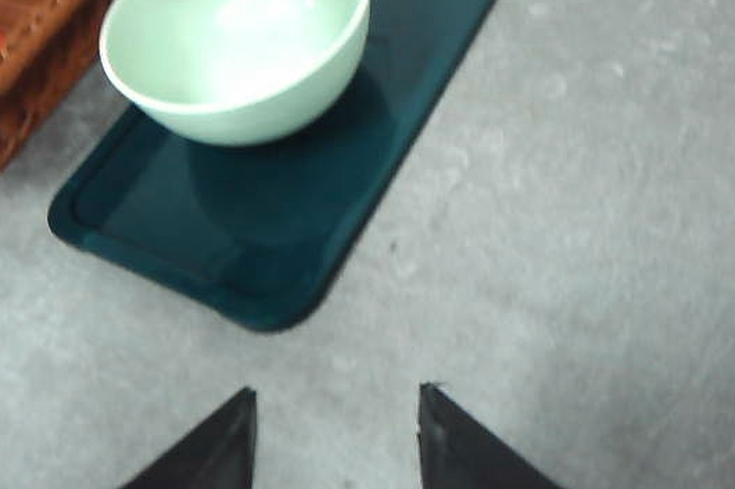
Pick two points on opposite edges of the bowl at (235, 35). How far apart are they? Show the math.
Actual size ≈ 12.5 cm
Edges: (100, 36), (365, 36)
Size in the image = 365 − 100 = 265 px
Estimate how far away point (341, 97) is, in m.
0.34
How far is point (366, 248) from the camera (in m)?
0.29
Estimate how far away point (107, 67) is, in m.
0.28
